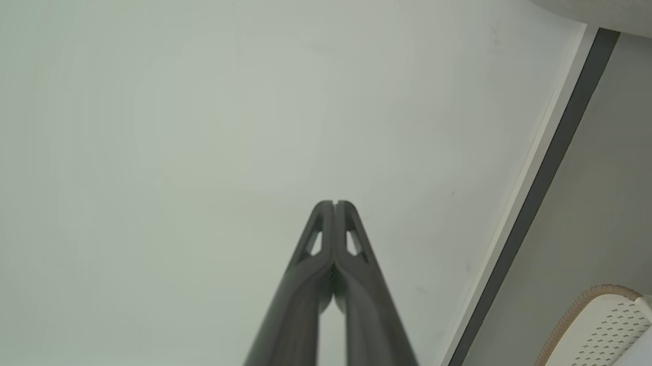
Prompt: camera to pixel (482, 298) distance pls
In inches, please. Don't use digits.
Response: thirty-two inches

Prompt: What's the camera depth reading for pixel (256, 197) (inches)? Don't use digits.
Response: twenty-six inches

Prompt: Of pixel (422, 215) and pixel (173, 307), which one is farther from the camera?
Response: pixel (173, 307)

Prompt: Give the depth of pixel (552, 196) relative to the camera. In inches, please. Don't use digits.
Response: twenty-six inches

